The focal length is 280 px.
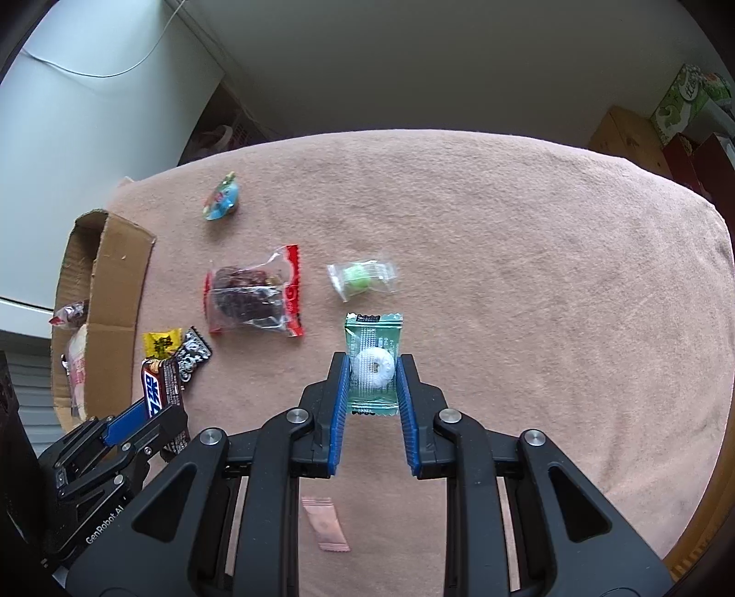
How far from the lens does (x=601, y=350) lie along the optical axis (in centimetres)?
13.0

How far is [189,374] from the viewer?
0.591 feet

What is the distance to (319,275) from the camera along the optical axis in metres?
0.178

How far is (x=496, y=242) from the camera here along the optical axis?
15.7 centimetres

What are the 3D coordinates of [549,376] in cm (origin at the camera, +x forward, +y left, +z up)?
(13.7, -10.6, -5.0)

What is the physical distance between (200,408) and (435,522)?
0.619ft

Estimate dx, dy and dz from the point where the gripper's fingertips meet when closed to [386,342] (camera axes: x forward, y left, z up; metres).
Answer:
(-0.012, -0.006, 0.015)

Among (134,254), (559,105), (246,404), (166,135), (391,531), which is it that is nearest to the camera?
(391,531)

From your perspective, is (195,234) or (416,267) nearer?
(416,267)

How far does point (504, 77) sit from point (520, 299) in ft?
1.984

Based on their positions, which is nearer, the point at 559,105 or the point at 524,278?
the point at 524,278

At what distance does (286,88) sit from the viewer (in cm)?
56.4

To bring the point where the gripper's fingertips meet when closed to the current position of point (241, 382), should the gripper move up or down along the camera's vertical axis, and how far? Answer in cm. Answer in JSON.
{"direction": "down", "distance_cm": 2.8}

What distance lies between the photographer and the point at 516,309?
14.9cm

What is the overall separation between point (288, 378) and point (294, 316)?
0.041 metres

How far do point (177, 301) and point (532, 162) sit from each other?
29.8 cm

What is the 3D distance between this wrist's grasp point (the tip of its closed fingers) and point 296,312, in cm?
6.7

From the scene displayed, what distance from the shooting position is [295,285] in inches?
6.69

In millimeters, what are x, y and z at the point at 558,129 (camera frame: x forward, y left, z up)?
(547, -513, 438)

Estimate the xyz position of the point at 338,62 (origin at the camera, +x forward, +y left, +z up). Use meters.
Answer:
(0.477, 0.068, 0.510)

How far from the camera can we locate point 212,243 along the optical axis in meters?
0.203

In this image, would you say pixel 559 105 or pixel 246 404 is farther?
pixel 559 105

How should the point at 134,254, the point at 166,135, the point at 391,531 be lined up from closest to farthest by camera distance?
the point at 391,531 → the point at 134,254 → the point at 166,135

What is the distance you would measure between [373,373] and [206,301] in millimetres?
135

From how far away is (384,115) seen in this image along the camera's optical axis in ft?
2.139

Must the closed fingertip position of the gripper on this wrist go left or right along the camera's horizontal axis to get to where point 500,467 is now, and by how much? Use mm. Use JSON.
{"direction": "right", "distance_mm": 35}

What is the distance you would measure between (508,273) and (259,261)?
0.163 m
